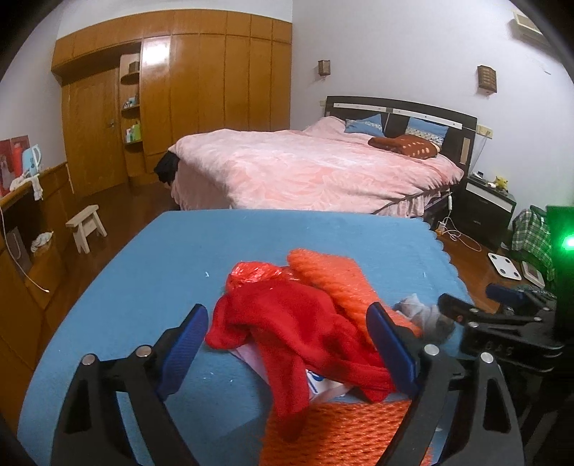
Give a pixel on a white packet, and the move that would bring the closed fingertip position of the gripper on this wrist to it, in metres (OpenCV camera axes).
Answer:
(323, 385), offset (0.024, 0.056, -0.012)

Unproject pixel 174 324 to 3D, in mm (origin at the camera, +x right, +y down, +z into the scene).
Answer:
(-123, 88, 207)

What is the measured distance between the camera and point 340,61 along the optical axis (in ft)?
6.82

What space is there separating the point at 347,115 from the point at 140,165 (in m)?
2.81

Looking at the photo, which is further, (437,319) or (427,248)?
(427,248)

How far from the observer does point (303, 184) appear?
2.010 feet

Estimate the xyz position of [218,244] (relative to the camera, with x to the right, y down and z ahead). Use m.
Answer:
(-0.110, 0.000, 0.341)

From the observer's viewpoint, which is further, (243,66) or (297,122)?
(297,122)

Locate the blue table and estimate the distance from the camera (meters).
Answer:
[172,258], 0.307 meters

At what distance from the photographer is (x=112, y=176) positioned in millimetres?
2360

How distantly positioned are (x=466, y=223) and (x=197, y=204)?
196.1cm

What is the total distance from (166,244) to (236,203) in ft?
0.80

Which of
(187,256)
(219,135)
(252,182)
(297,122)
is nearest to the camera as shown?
(187,256)

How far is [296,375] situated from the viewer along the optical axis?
0.391 feet

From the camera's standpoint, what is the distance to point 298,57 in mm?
2548

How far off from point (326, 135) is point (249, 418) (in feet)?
7.42

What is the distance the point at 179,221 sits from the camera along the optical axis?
1.344 feet

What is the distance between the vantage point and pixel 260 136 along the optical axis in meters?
1.55

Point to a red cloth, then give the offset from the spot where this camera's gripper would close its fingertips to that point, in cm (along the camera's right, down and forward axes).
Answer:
(298, 330), offset (0.8, 2.2, 0.7)

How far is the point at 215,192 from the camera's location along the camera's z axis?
72.4cm
